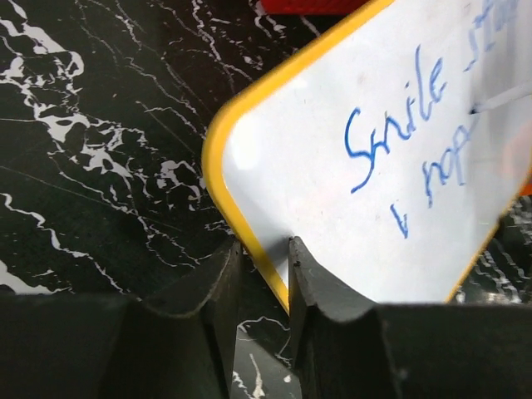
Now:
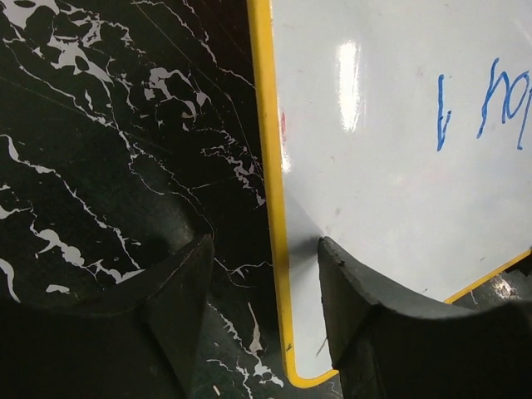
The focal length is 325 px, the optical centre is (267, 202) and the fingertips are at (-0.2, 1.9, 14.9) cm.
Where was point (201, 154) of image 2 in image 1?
[205, 229]
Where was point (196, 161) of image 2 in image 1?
[201, 235]
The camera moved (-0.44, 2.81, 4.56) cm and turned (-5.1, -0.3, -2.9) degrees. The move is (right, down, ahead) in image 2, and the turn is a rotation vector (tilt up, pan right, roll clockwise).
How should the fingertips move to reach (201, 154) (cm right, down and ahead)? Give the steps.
Same point in image 1: (205, 229)
Lens distortion: small
Without the rotation = (205, 229) rotated by (5.1, 0.3, 2.9) degrees = (206, 197)
Shift in y = 197 − 154 = 43 px
Pixels from centre = 197 − 202 = -5 px
Depth = (focal length × move down − pixels from centre × move ahead) / shift = (325 × 2.81 − (-5) × 4.56) / 43 = (913.25 − (-22.8)) / 43 = 936.05 / 43 = 21.8 cm
Right of the camera = (x − centre x) × depth / focal length = (201 − 267) × 21.8 / 325 = -4.4 cm
Down from the camera = (y − centre y) × depth / focal length = (154 − 202) × 21.8 / 325 = -3.2 cm
Offset = (right, down, depth) − fingertips = (-4.4, -3.2, 21.8) − (-0.2, 1.9, 14.9) = (-4.2, -5.1, 6.9) cm
Would closing now pinch that exact spot? no
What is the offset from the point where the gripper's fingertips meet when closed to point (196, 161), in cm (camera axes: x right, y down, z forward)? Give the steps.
Same point in image 1: (201, 235)
Lens distortion: small
Without the rotation = (201, 235) rotated by (5.1, 0.3, 2.9) degrees = (202, 203)
Shift in y = 203 − 161 = 42 px
Pixels from centre = 203 − 202 = 1 px
Depth = (focal length × move down − pixels from centre × move ahead) / shift = (325 × 2.81 − 1 × 4.56) / 42 = (913.25 − 4.56) / 42 = 908.69 / 42 = 21.6 cm
Right of the camera = (x − centre x) × depth / focal length = (196 − 267) × 21.6 / 325 = -4.7 cm
Down from the camera = (y − centre y) × depth / focal length = (161 − 202) × 21.6 / 325 = -2.7 cm
Offset = (right, down, depth) − fingertips = (-4.7, -2.7, 21.6) − (-0.2, 1.9, 14.9) = (-4.5, -4.6, 6.7) cm
Would closing now pinch that exact spot? no
